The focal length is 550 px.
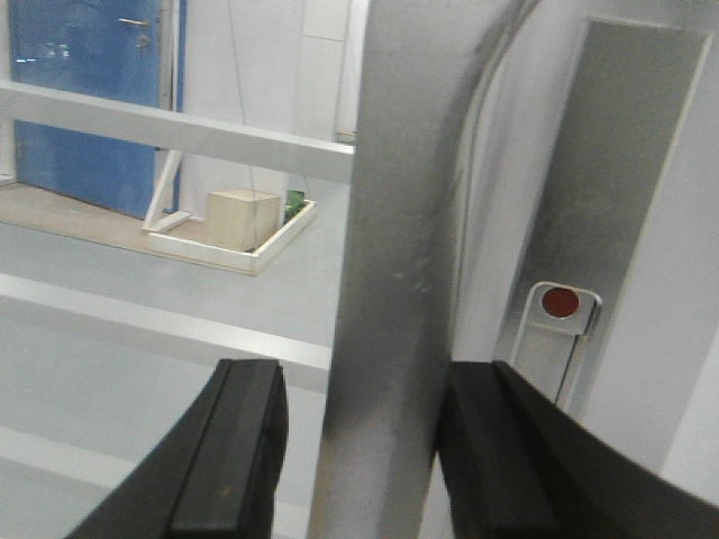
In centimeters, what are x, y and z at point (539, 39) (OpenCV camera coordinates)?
(7.5, -8.6, 22.8)

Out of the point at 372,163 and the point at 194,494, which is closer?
the point at 194,494

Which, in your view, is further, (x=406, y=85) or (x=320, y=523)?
(x=320, y=523)

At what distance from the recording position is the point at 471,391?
0.100 metres

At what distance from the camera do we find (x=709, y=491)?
219 mm

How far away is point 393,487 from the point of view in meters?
0.109

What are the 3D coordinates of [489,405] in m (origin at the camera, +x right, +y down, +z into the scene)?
(0.023, 0.027, 0.096)

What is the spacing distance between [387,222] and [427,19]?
1.31 inches

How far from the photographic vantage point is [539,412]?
0.295ft

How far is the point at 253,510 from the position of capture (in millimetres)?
74

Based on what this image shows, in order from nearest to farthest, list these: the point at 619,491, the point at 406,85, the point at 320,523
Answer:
the point at 619,491, the point at 406,85, the point at 320,523

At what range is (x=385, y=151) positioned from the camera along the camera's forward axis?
9.5cm

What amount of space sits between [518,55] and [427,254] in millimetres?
169

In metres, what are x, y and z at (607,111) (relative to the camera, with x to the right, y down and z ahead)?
(0.094, -0.052, 0.210)

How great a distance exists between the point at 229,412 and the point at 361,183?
0.144 ft

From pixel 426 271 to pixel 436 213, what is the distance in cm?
1.1

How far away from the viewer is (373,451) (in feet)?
0.354

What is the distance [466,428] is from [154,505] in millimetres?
48

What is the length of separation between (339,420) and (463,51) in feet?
0.233

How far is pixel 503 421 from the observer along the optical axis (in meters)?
0.092

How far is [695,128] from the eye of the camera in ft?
0.651

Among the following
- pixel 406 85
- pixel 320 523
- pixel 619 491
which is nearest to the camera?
pixel 619 491

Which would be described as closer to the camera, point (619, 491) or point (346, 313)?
point (619, 491)
